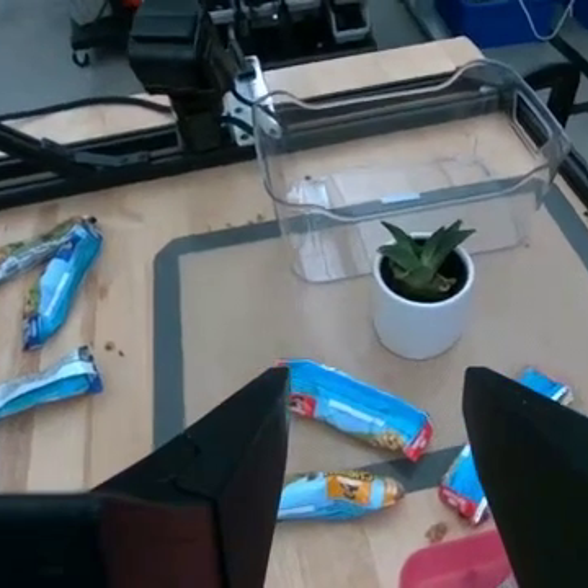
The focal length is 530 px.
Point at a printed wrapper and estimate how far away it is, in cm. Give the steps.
Location: (334, 399)
Edge pixels: (343, 432), (363, 382)
Apparent span = √((363 - 343)² + (432 - 382)²) = 54 px
True span ≈ 3.9 cm
Distance from the camera = focal length × true span / apparent span = 530 × 3.9 / 54 = 38.3 cm
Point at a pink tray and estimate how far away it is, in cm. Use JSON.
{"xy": [464, 562], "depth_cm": 33.9}
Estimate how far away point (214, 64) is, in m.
0.537
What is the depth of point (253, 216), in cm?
55.3
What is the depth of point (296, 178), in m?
0.587
